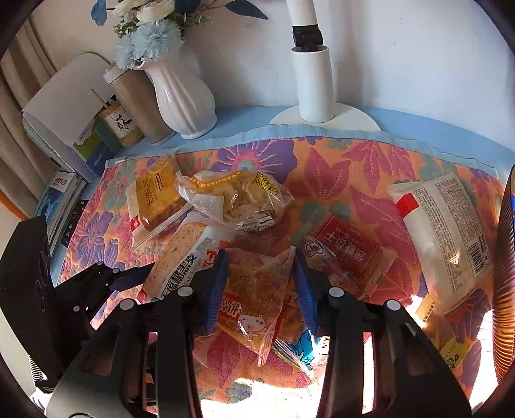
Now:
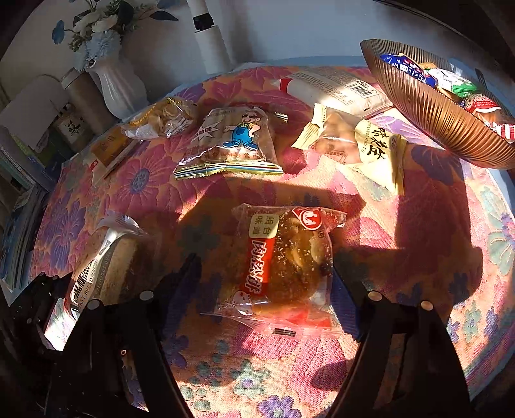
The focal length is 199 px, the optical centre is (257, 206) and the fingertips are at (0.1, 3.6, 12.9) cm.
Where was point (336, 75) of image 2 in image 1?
[464, 214]
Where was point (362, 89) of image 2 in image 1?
[479, 260]
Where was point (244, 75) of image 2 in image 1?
[355, 153]
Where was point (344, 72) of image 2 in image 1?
[471, 204]
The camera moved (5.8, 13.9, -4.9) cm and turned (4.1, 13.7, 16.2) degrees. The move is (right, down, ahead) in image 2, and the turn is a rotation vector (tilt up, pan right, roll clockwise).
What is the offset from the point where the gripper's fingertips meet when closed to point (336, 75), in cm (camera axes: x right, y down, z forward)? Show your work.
Match in image 1: (464, 214)
Lens distortion: too large to triangulate
Depth ~ 20.4 cm
Right of the camera ~ 10.3 cm
Down from the camera ~ -17.3 cm
Offset = (right, down, depth) - fingertips = (10.3, -17.3, 20.4) - (0.1, 3.6, 12.9) = (10.2, -20.9, 7.5) cm
Between the fingers? no
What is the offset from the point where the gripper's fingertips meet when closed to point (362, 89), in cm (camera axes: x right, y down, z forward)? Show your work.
Match in image 1: (479, 260)
Lens distortion: too large to triangulate
Depth ~ 18.0 cm
Right of the camera ~ 12.4 cm
Down from the camera ~ -13.8 cm
Offset = (right, down, depth) - fingertips = (12.4, -13.8, 18.0) - (0.1, 3.6, 12.9) = (12.3, -17.4, 5.1) cm
Between the fingers? no
